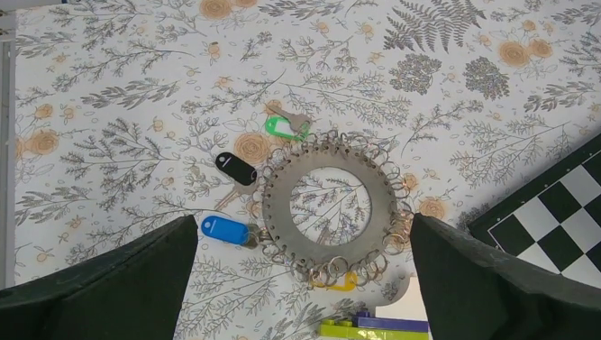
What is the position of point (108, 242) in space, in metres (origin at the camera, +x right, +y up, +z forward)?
(-0.189, -0.071, 0.381)

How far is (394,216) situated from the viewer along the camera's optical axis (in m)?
0.404

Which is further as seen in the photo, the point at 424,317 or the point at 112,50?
the point at 112,50

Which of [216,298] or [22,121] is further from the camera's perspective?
[22,121]

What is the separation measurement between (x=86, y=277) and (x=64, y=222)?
1.175 ft

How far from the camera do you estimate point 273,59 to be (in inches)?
18.55

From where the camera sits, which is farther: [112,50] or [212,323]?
[112,50]

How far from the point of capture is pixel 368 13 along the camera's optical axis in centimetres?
50.6

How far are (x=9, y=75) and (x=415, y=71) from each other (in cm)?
47.9

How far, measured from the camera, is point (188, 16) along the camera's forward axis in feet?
1.603

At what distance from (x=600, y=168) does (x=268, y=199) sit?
0.368 m

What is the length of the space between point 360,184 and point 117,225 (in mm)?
253

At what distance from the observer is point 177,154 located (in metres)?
0.419

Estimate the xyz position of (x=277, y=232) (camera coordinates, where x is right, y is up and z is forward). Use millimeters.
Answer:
(-23, -62, 389)

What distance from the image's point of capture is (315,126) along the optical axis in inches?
17.37

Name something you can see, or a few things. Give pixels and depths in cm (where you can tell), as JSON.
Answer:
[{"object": "green key", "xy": [286, 126], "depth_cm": 43.8}, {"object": "lime-and-white wedge", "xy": [392, 336], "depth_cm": 33.3}, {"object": "black key", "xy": [236, 169], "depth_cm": 41.3}, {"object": "blue key", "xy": [223, 229], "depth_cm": 38.8}, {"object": "yellow key", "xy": [342, 283], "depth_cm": 37.5}, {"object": "keyring", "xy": [278, 212]}]

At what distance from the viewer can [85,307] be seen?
0.246 ft

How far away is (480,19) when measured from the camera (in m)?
0.514
